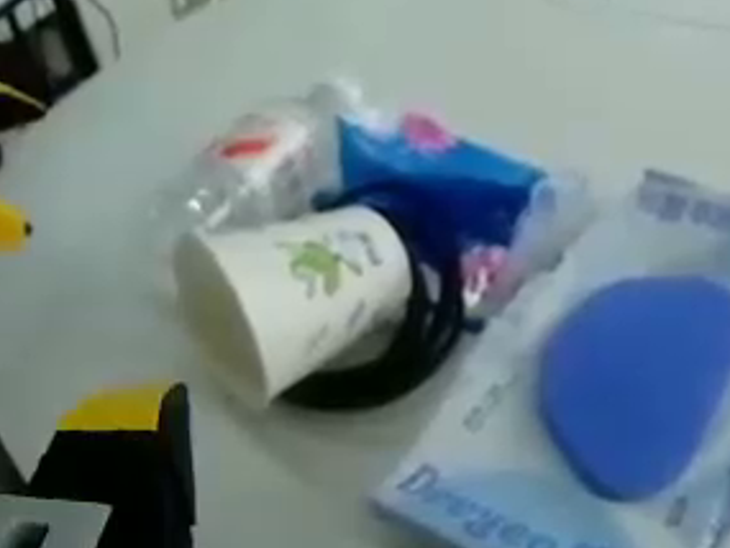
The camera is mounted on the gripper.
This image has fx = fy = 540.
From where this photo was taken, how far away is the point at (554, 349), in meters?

About 0.206 m from the camera.

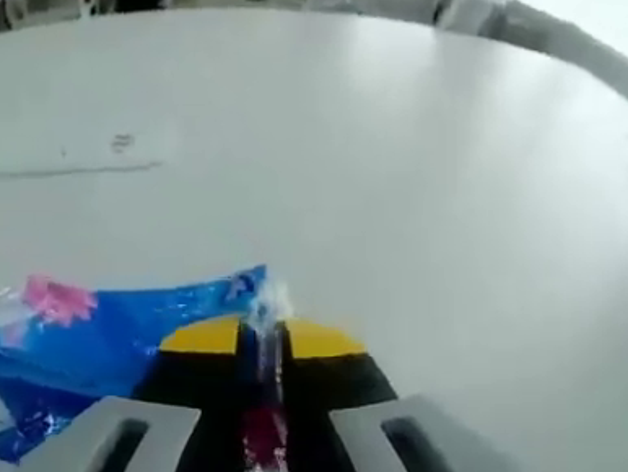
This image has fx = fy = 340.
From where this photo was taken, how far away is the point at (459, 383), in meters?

About 0.151 m from the camera.

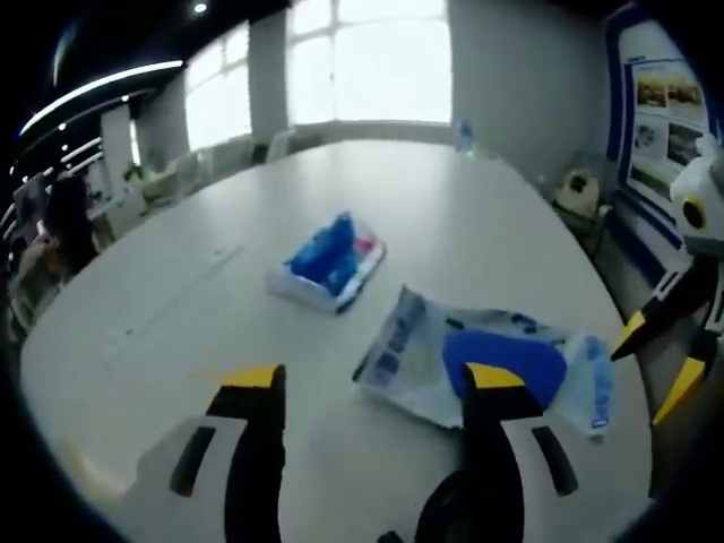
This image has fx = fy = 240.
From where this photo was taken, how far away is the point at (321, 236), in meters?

About 0.275 m from the camera.

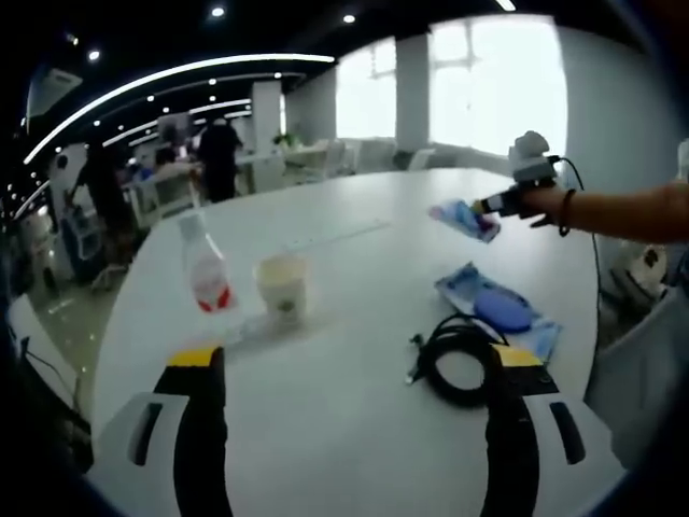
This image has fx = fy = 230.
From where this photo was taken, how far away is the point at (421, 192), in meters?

About 0.911 m from the camera.

